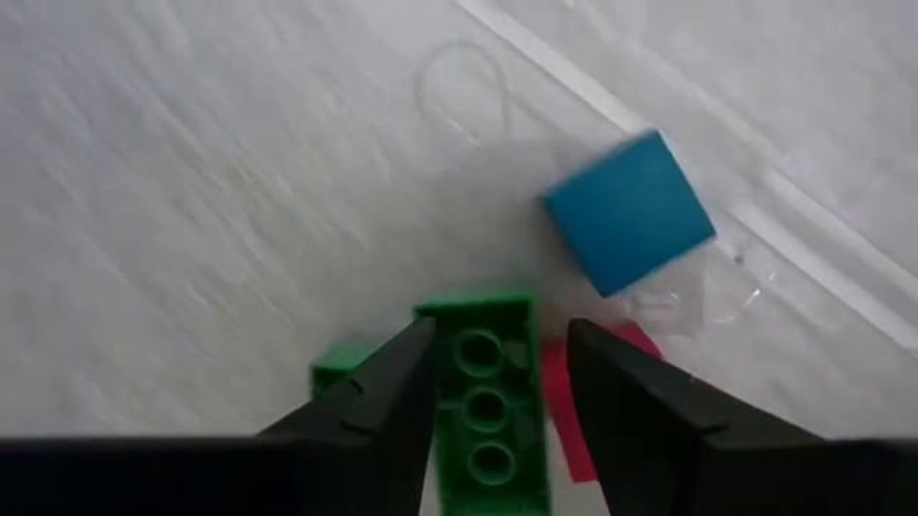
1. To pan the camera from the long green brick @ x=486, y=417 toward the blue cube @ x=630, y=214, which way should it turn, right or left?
right
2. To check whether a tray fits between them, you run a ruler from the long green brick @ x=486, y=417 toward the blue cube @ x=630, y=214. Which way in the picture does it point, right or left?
right
